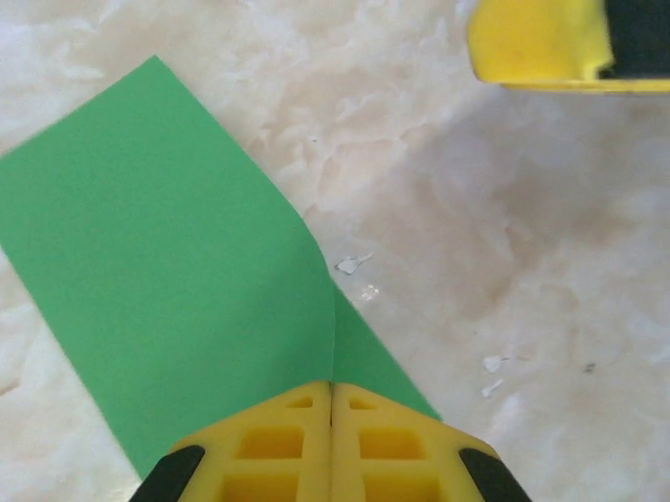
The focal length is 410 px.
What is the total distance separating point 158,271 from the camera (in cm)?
16.2

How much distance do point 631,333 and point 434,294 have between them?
0.091m

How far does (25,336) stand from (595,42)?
0.652 ft

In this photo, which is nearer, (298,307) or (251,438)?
(251,438)

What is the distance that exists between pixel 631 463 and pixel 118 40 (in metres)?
0.292

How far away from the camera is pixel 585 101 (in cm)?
20.6

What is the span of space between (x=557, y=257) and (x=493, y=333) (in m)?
0.047

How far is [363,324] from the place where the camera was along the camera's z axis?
0.561 feet

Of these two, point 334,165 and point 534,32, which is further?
point 334,165

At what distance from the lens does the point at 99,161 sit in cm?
17.2

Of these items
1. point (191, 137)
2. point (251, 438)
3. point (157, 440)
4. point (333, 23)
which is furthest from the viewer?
point (333, 23)

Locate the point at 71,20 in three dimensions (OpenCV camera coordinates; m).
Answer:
(-0.120, -0.110, 0.191)

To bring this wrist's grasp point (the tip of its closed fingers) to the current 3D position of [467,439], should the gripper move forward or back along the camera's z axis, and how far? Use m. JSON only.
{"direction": "back", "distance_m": 0.026}

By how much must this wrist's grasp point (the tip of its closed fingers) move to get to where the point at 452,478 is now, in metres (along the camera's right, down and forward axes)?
(0.017, -0.003, -0.037)

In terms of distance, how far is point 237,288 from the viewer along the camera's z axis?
0.163 metres

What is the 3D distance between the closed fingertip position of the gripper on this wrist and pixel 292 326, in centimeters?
7.1

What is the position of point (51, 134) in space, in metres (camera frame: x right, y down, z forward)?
(-0.118, -0.052, 0.174)

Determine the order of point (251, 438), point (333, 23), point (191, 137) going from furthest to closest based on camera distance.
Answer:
point (333, 23)
point (191, 137)
point (251, 438)

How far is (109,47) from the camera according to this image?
0.621 ft

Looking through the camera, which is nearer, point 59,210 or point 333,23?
point 59,210

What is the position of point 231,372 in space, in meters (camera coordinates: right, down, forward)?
(-0.036, 0.044, 0.154)

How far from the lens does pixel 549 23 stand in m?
0.076

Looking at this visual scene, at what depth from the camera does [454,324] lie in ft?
0.573

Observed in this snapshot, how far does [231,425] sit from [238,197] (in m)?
0.117

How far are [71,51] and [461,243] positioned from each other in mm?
198

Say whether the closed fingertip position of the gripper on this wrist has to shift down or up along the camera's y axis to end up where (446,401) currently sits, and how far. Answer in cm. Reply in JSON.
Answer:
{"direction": "down", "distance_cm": 2.6}

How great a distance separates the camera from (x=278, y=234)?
172 mm
